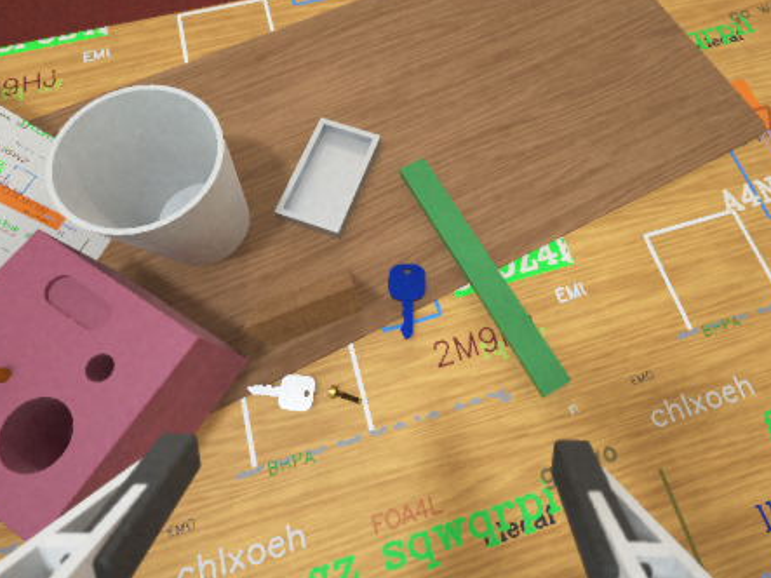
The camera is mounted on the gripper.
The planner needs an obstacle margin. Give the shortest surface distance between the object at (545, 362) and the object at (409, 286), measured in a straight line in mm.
21
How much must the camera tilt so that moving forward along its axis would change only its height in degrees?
16
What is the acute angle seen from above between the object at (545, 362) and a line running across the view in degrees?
61
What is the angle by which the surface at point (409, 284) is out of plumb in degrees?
90
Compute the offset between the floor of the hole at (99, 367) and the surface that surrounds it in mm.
18
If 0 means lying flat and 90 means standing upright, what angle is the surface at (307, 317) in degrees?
90
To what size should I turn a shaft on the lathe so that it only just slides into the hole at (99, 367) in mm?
13
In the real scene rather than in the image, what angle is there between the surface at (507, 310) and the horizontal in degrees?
0
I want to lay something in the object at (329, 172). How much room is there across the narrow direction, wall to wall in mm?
37
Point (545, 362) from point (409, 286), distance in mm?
95
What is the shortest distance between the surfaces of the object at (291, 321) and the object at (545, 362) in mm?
64
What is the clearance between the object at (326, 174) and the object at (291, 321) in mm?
22
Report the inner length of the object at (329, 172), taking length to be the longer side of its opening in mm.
70
